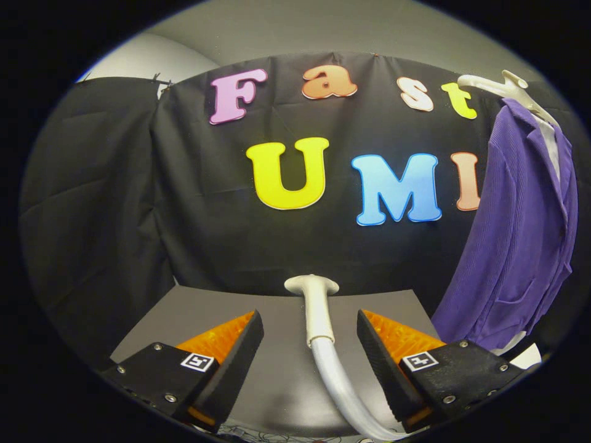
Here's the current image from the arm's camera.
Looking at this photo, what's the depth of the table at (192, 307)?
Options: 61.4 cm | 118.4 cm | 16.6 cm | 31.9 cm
31.9 cm
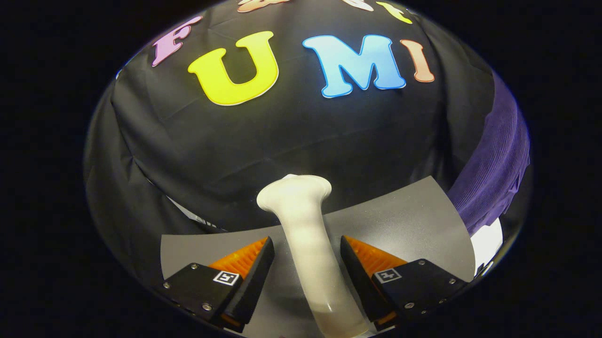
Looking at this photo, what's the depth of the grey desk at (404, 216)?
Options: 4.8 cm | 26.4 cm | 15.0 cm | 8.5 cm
15.0 cm
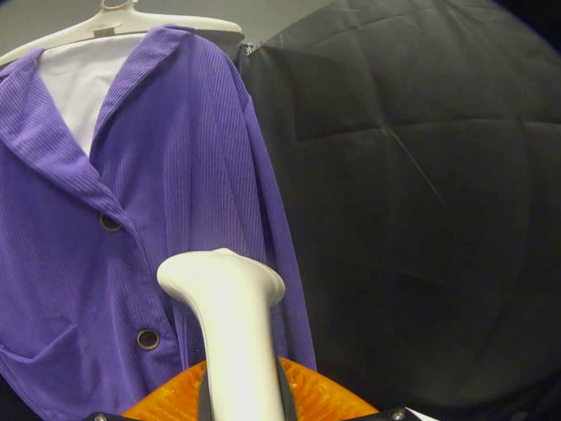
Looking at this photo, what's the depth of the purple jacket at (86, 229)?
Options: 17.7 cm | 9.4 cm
17.7 cm
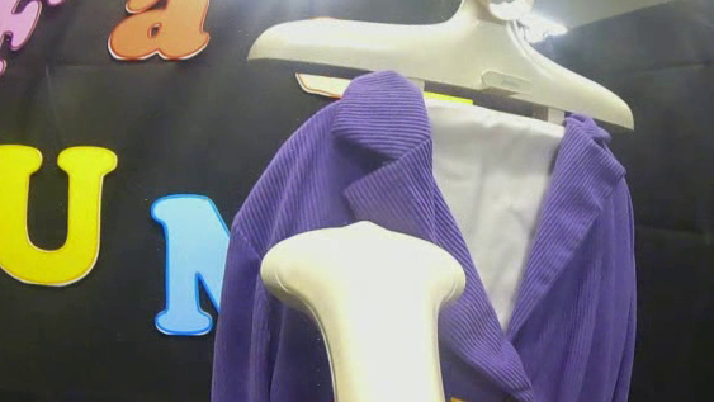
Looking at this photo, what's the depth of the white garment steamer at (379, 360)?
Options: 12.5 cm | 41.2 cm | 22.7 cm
12.5 cm
